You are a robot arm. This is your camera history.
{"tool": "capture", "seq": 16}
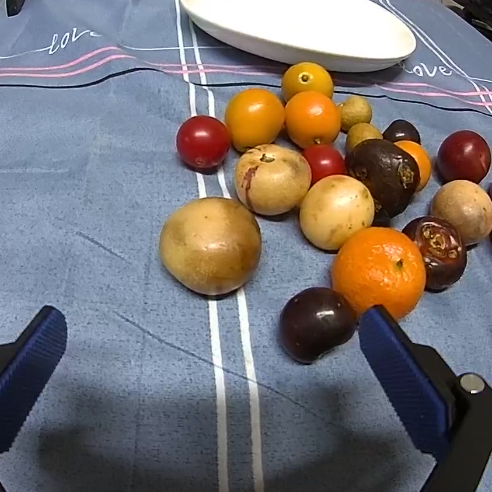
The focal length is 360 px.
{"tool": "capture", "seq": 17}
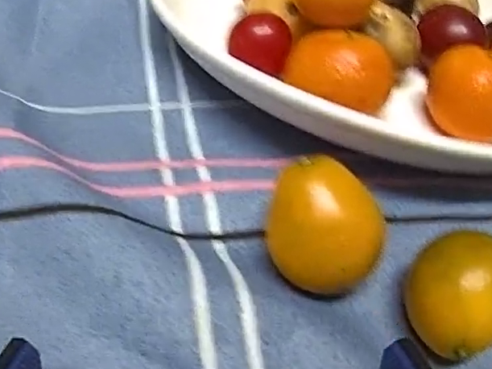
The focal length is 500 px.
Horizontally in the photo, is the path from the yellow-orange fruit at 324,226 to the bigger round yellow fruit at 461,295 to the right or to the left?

right

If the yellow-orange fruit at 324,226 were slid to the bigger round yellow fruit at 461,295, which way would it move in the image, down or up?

down

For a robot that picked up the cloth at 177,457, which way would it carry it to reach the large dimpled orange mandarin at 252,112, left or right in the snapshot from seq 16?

right

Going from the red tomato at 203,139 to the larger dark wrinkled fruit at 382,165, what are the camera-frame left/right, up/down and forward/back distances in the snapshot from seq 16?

right 9.2 centimetres, then down 1.6 centimetres, then back 2.7 centimetres

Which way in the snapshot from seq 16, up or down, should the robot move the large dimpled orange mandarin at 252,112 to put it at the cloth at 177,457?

down

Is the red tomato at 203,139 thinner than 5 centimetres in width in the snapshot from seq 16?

yes

